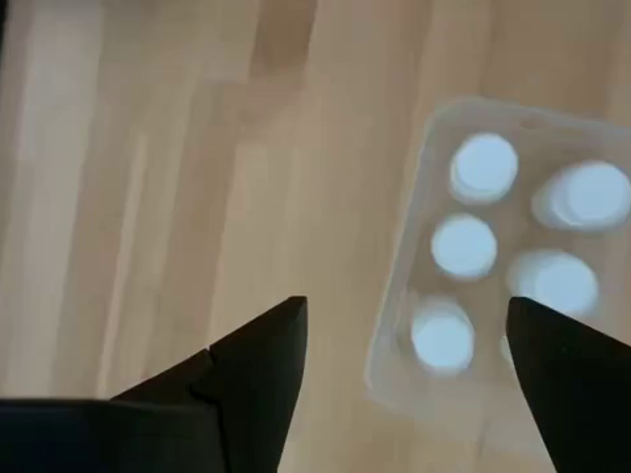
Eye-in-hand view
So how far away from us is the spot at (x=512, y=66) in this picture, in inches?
about 12.3 inches
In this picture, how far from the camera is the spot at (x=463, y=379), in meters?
about 0.314 meters
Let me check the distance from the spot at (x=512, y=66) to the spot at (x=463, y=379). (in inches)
about 9.5 inches
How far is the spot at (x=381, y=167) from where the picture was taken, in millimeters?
about 334 millimeters
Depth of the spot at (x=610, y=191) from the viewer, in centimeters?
about 22.7 centimeters
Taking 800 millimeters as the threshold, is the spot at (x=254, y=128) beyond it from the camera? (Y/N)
N
